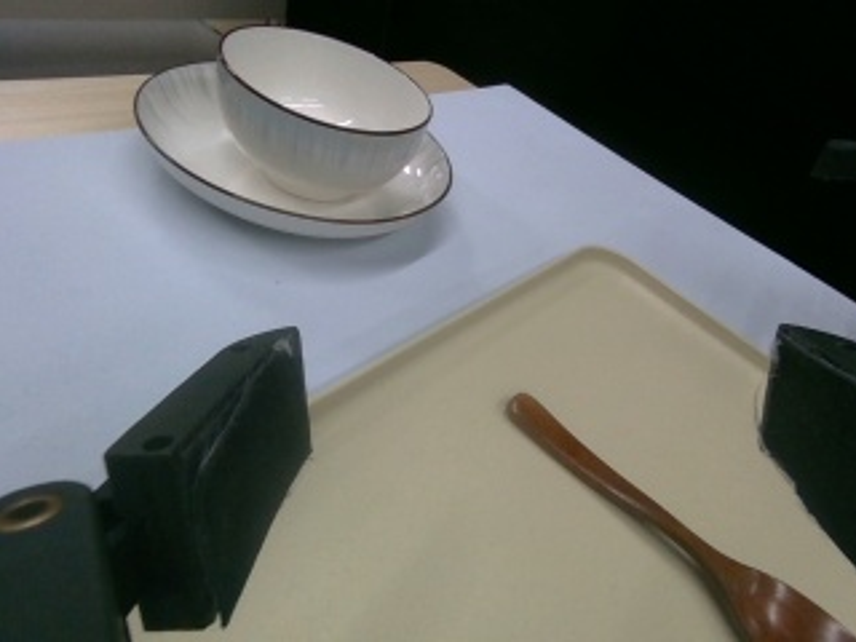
### How wide is the white bowl at (x=319, y=94), for grasping purposes? Round it. Answer in a sentence.
It measures about 10cm.

